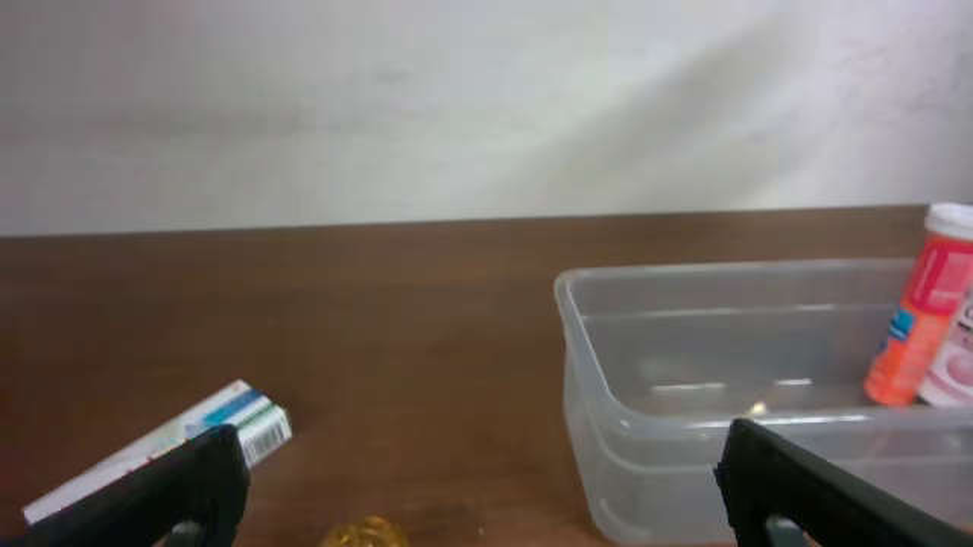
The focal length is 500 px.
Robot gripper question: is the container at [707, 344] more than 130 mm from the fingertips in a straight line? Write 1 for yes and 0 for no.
1
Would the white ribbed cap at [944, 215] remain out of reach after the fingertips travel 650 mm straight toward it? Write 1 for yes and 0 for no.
0
